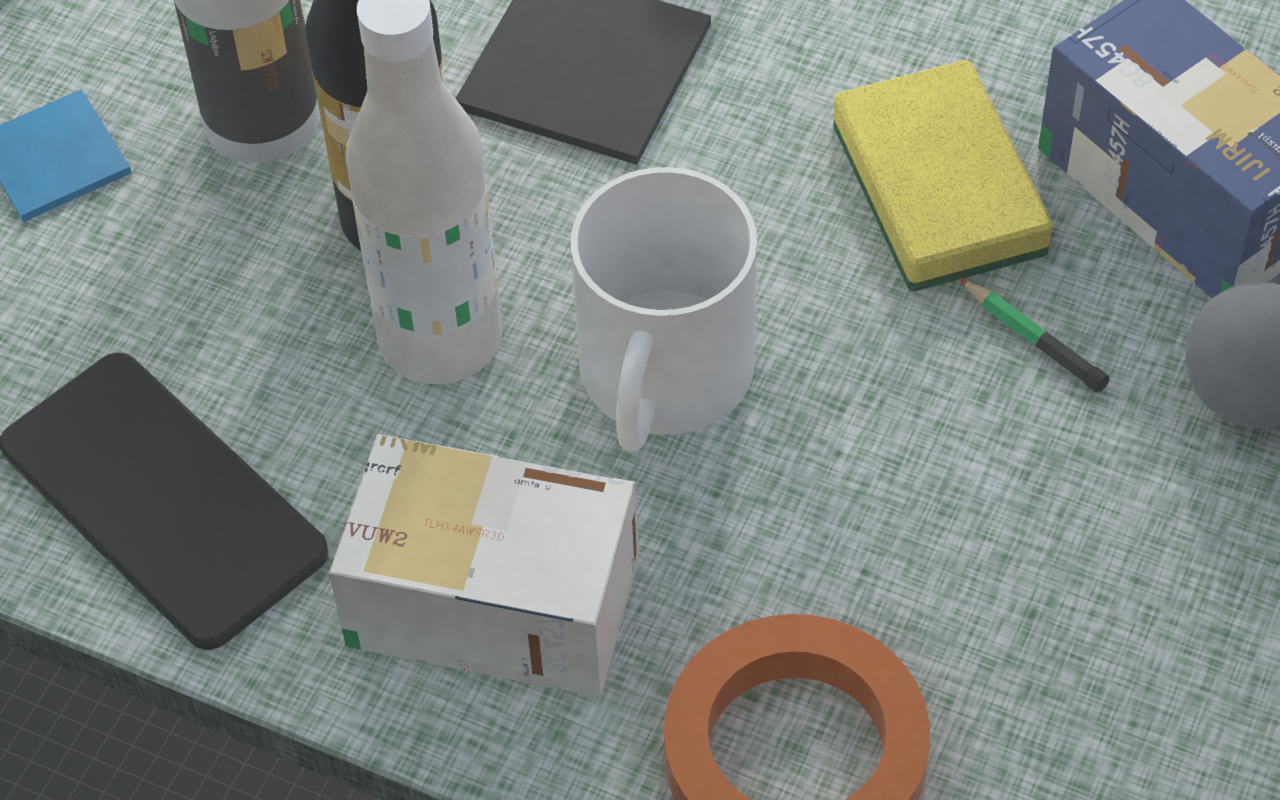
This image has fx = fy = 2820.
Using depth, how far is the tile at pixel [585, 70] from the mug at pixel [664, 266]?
0.5 ft
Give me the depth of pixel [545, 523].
4.0 ft
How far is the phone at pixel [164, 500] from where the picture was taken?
4.2 ft
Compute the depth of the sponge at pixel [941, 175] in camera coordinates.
4.5 ft
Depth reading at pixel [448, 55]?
4.8 ft
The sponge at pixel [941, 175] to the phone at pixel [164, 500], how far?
1.3 ft
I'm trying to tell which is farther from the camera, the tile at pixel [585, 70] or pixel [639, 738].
The tile at pixel [585, 70]
